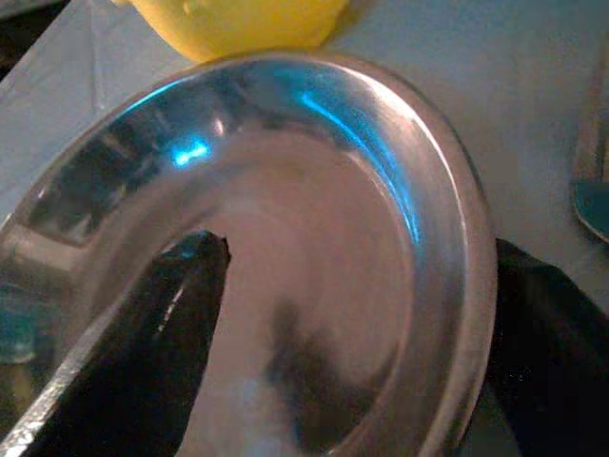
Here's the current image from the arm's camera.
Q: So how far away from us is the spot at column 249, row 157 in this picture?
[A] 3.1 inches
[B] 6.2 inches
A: [B]
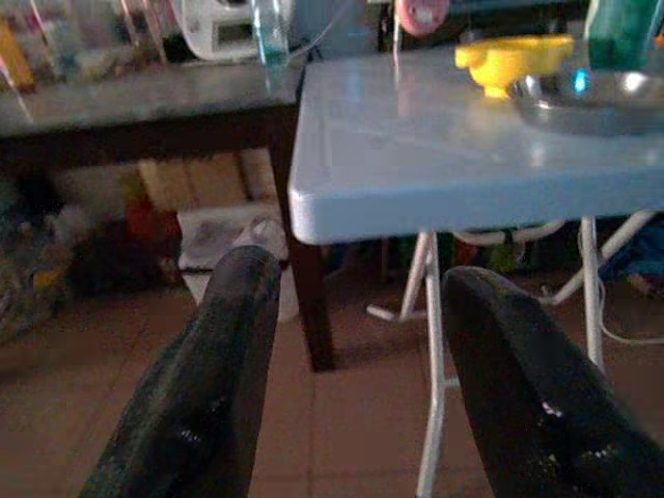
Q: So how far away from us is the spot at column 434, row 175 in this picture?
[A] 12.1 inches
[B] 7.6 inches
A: [A]
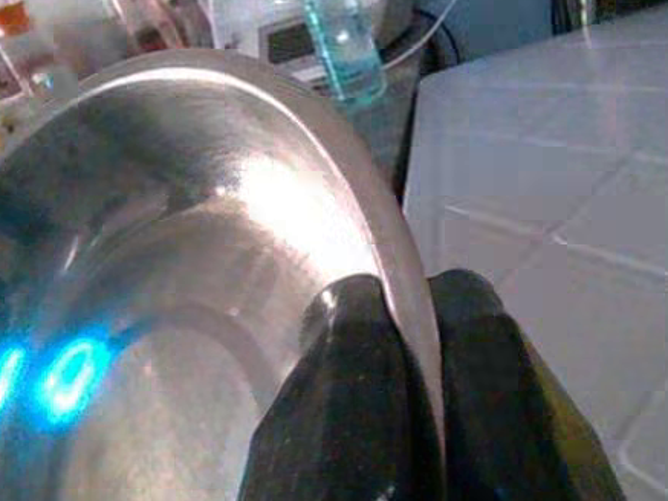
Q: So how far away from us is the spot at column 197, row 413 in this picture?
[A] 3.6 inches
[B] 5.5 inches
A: [B]
